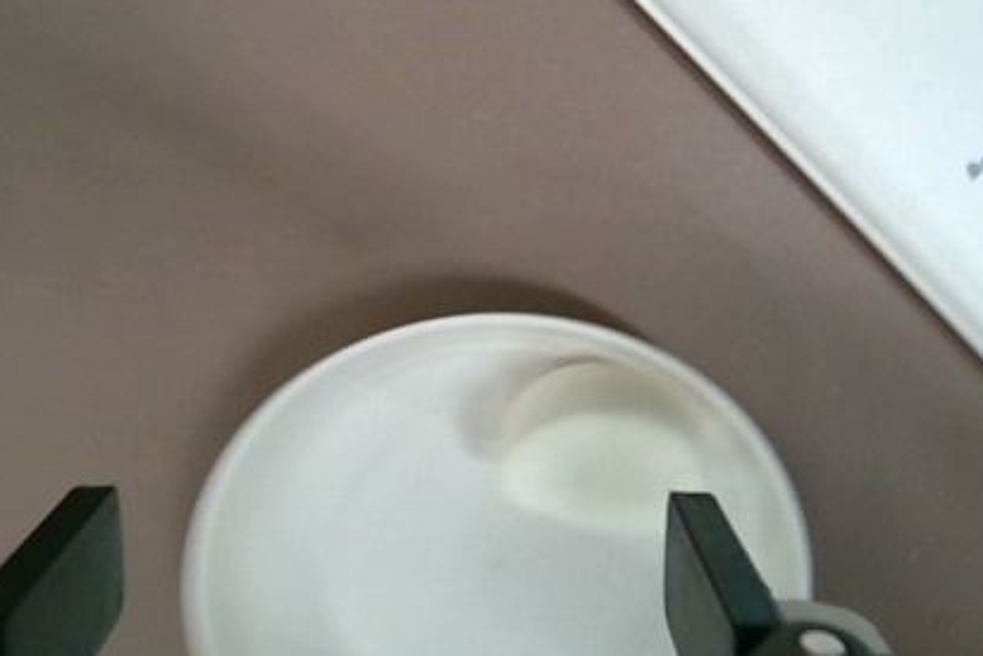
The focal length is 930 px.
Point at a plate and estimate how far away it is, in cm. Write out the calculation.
Pixel: (404, 585)
Edge pixels: (189, 536), (805, 536)
Apparent size = 805 - 189 = 616 px
True size: about 19.0 cm
Distance = focal length * true size / apparent size = 930 * 19.0 / 616 = 28.7 cm
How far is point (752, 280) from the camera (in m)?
0.292
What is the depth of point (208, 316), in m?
0.298
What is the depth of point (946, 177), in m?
0.282
